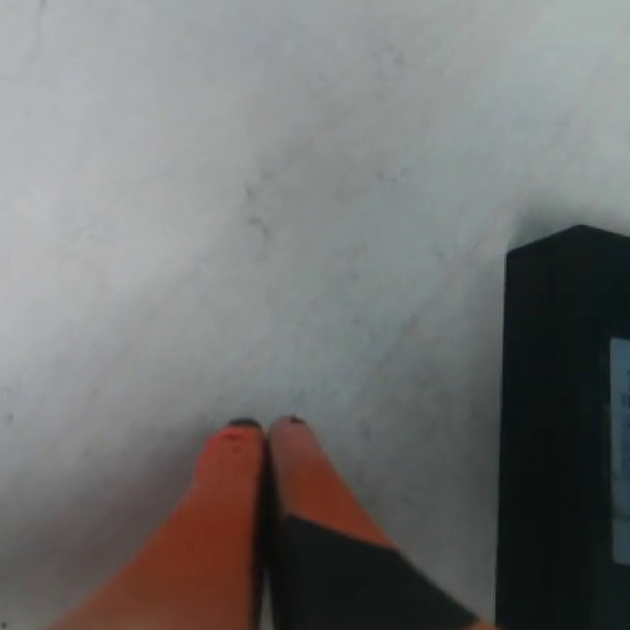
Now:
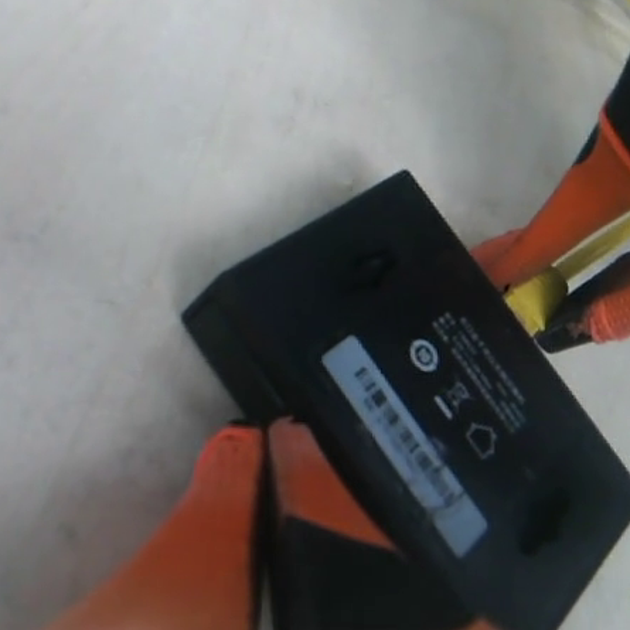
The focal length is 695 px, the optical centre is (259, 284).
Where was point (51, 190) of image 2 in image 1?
[419, 140]
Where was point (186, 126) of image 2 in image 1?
[543, 112]
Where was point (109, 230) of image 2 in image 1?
[456, 188]
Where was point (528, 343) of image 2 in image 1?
out of view
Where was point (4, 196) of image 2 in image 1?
[383, 135]
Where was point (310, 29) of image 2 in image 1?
out of view
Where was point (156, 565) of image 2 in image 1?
on the gripper
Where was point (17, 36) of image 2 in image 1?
out of view
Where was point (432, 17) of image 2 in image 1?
out of view
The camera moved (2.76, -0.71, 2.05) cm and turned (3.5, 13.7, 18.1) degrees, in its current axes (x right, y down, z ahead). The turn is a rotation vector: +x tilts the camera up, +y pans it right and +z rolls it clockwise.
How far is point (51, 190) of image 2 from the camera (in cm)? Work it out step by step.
Match in image 1: (419, 140)
Lens distortion: small
Corrected for the turn = (419, 140) rotated by (-3.5, -13.7, -18.1) degrees = (208, 170)
Disparity in x = 208 − 51 = 157 px
Pixels from centre = 208 − 259 = -51 px
Depth = (focal length × move right − pixels from centre × move ahead) / disparity = (695 × 2.76 − (-51) × 2.05) / 157 = (1918.2 − (-104.55)) / 157 = 2022.75 / 157 = 12.9 cm
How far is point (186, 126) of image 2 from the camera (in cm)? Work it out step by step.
Match in image 1: (543, 112)
Lens distortion: small
Corrected for the turn = (543, 112) rotated by (-3.5, -13.7, -18.1) degrees = (308, 115)
Disparity in x = 308 − 186 = 122 px
Pixels from centre = 308 − 259 = 49 px
Depth = (focal length × move right − pixels from centre × move ahead) / disparity = (695 × 2.76 − 49 × 2.05) / 122 = (1918.2 − 100.45) / 122 = 1817.75 / 122 = 14.9 cm
